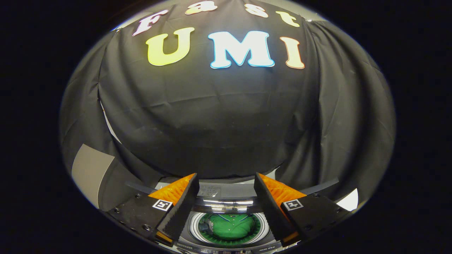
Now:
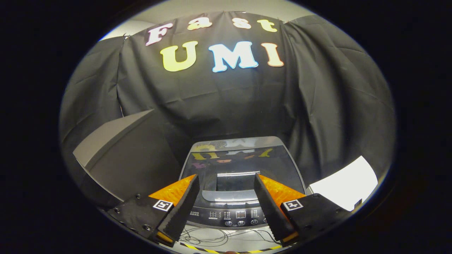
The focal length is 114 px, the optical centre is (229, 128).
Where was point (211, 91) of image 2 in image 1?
[206, 95]
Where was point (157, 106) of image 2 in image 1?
[141, 109]
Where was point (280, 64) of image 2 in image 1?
[301, 66]
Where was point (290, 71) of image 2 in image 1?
[310, 76]
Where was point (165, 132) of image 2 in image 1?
[151, 140]
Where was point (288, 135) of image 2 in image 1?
[292, 149]
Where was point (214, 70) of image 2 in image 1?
[212, 65]
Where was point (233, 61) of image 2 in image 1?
[240, 55]
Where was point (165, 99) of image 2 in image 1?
[149, 101]
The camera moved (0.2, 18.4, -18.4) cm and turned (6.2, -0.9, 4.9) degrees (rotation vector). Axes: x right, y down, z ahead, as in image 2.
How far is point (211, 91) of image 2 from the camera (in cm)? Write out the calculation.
In image 1: (206, 95)
Lens distortion: too large to triangulate
Depth ≈ 81.3 cm
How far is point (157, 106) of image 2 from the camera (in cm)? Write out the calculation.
In image 1: (141, 109)
Lens distortion: too large to triangulate
Depth ≈ 78.6 cm
